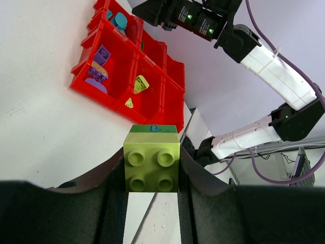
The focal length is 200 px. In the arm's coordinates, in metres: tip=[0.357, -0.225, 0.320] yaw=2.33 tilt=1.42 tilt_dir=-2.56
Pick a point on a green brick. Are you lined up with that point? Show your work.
Green brick: at (153, 162)
Spot straight below the gripper: (15, 184)
Gap right in the picture: about -0.025 m (measured in the arm's xy plane; from this camera angle, the point appears right of the landing spot)
Gap up in the picture: about -0.022 m (measured in the arm's xy plane; from this camera angle, the point appears above the landing spot)
Picture right, in the arm's axes = (cos(yaw), sin(yaw)) = (cos(2.33), sin(2.33)) = (-0.688, 0.725)
Picture up, in the arm's axes = (-sin(yaw), cos(yaw)) = (-0.725, -0.688)
Move = gap right * picture right + gap up * picture up = -0.025 * (-0.688, 0.725) + (-0.022) * (-0.725, -0.688) = (0.033, -0.003) m
New position = tip + move = (0.357, -0.225) + (0.033, -0.003) = (0.390, -0.228) m
Length of the move = sqrt(0.033^2 + (-0.003)^2) = 0.033 m
Lined up (within 0.02 m)? 0.033 >= 0.02, so no
